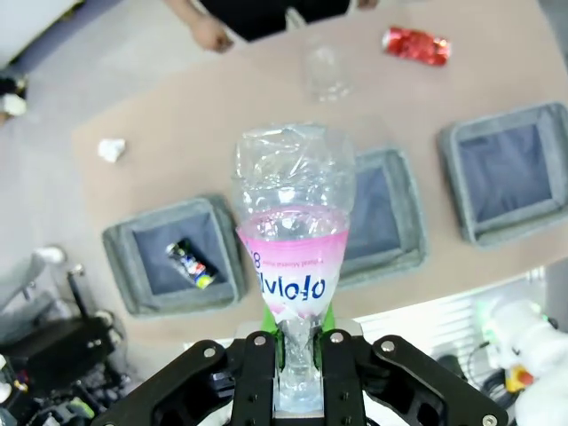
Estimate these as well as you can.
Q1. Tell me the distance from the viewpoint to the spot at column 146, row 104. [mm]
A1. 658 millimetres

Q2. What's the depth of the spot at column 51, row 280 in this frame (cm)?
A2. 189.7 centimetres

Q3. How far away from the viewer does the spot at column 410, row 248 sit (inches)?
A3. 22.8 inches

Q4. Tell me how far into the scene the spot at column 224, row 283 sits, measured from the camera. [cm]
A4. 67.3 centimetres

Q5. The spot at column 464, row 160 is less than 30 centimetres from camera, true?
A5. no

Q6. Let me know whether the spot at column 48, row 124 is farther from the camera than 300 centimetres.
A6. no

